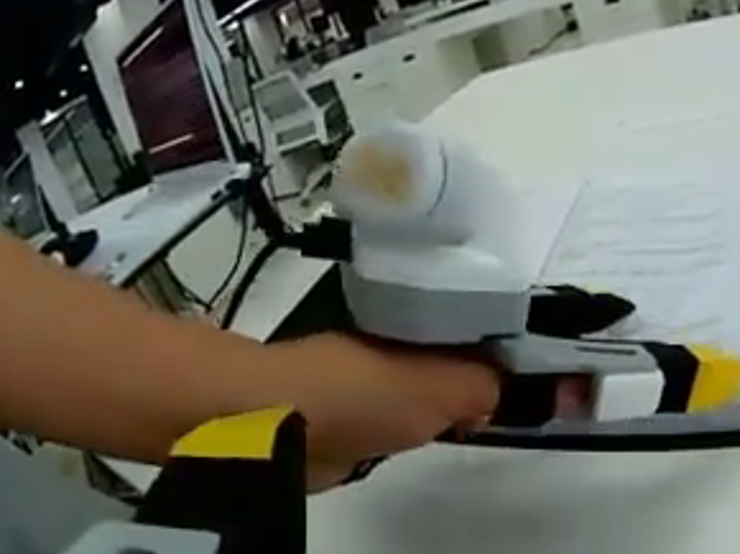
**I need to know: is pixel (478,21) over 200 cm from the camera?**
Yep

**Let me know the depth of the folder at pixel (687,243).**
It's roughly 33.5 cm from the lens.

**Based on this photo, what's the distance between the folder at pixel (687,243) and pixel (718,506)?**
That's roughly 21.0 cm.

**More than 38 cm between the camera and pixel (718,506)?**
Nope

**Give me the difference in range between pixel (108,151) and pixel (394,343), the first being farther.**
By about 485.3 cm.

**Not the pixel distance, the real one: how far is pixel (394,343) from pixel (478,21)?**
Looks like 285.1 cm.

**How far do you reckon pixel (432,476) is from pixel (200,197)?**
Close to 48.9 cm.

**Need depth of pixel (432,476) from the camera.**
About 30.6 cm from the camera.

